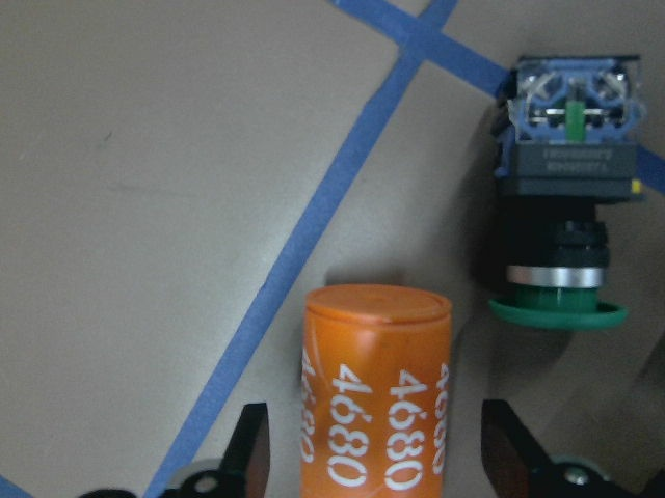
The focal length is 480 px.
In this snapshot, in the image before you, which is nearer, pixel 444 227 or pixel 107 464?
pixel 444 227

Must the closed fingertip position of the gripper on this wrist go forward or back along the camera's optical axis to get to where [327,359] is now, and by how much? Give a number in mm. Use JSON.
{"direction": "back", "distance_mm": 23}

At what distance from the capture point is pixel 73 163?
0.607 feet

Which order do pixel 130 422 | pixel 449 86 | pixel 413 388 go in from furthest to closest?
pixel 130 422 > pixel 449 86 > pixel 413 388

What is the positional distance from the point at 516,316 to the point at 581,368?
0.051 metres

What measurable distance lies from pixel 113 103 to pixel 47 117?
0.091ft

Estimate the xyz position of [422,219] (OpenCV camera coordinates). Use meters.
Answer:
(0.031, -0.011, 0.172)

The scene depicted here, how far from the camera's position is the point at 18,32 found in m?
0.182

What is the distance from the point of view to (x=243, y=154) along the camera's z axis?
177 millimetres

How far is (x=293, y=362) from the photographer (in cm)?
18.3

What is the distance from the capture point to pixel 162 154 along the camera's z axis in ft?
0.593

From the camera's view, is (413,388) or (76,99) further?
(76,99)

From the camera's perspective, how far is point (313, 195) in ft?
0.577

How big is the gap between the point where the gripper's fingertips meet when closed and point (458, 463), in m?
0.045

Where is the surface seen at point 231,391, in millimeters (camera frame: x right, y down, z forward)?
(-40, 55, 187)

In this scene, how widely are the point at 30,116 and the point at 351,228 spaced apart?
13.1 cm

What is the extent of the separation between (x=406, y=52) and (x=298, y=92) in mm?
40

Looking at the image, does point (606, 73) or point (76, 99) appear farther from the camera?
point (76, 99)

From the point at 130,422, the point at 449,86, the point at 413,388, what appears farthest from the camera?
the point at 130,422

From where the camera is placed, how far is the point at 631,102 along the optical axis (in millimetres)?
134

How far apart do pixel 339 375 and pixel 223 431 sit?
3.11 inches

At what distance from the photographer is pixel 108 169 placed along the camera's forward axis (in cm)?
18.4

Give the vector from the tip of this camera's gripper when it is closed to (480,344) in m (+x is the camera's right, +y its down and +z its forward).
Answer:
(0.040, -0.023, 0.014)

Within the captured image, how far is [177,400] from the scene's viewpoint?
0.190 meters

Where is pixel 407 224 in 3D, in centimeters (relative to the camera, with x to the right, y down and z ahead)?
(2.6, -0.9, 17.3)

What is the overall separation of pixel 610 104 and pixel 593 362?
0.090 meters

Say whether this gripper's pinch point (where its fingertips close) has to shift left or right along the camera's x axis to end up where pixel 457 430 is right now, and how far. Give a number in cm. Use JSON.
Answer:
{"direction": "right", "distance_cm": 3.3}
